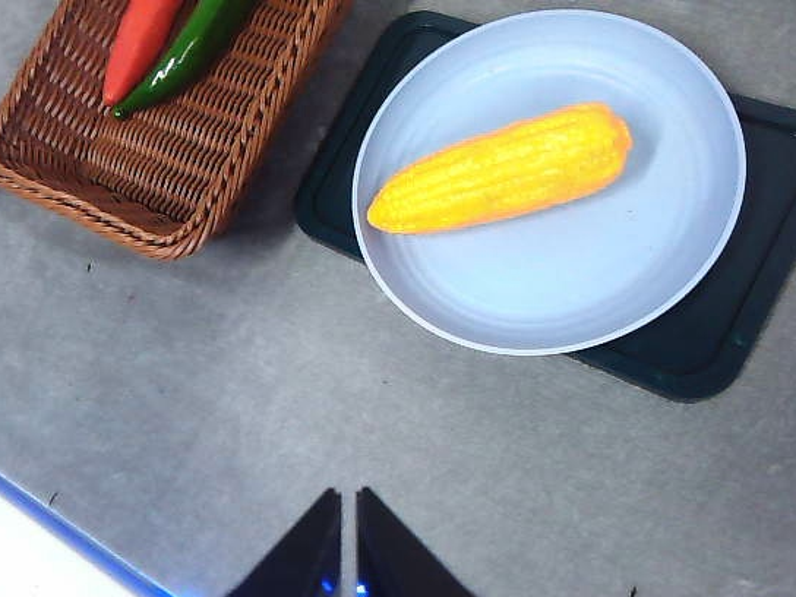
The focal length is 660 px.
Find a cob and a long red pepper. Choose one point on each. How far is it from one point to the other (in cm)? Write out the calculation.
Cob: pixel (502, 167), depth ≈ 33.5 cm
Long red pepper: pixel (139, 44), depth ≈ 43.8 cm
Gap in the image plane ≈ 24.1 cm
Depth gap = 43.8 - 33.5 = 10.3 cm
Total distance = √(gap in the image plane² + depth gap²) = √(24.1² + 10.3²) = 26.2 cm
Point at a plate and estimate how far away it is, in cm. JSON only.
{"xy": [553, 280], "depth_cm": 35.6}
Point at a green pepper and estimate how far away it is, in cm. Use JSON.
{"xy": [190, 51], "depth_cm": 43.2}
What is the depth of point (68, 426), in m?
0.440
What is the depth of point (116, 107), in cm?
45.5
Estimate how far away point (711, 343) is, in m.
0.328
